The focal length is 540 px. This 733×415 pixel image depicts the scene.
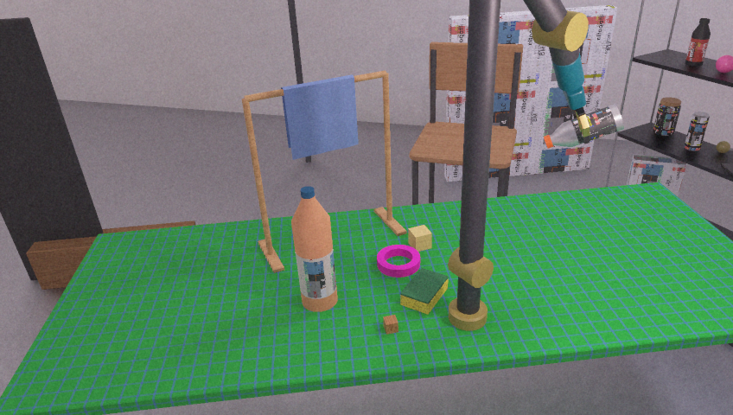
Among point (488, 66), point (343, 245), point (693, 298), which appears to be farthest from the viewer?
point (343, 245)

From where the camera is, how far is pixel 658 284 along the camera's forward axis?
1.339 metres

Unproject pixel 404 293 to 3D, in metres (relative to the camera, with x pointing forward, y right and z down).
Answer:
(1.294, 0.092, 0.205)

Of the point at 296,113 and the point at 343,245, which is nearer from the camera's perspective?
the point at 296,113

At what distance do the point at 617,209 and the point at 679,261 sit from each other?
10.85 inches

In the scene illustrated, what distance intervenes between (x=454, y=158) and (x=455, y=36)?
2.473 feet

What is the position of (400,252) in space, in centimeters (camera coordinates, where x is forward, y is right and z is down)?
(148.7, 9.3, 12.4)

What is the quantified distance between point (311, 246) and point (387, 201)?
0.441 meters

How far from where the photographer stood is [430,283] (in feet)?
4.343

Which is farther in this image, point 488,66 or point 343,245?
point 343,245

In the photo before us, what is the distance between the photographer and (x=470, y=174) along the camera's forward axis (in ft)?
3.446

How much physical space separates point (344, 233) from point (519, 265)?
0.505 meters

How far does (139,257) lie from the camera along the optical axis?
1.547 meters

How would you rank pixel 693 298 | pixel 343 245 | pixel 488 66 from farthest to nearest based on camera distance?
pixel 343 245, pixel 693 298, pixel 488 66

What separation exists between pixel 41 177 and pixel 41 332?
3.908ft

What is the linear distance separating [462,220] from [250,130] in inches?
22.20

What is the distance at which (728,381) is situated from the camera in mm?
1816

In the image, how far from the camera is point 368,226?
1.629 meters

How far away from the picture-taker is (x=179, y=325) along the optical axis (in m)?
1.290

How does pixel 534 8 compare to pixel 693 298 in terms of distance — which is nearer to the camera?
pixel 534 8

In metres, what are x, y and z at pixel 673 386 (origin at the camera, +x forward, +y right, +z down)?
(1.811, 1.023, 0.594)

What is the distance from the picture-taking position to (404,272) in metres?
1.405

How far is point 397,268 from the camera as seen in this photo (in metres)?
1.404
